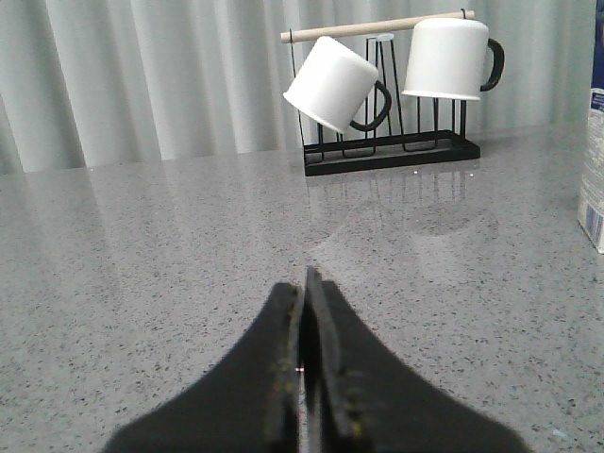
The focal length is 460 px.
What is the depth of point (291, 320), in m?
0.095
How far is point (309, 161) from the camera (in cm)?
67.3
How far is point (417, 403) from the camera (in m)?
0.065
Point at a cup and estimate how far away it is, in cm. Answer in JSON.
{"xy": [334, 80], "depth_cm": 53.6}
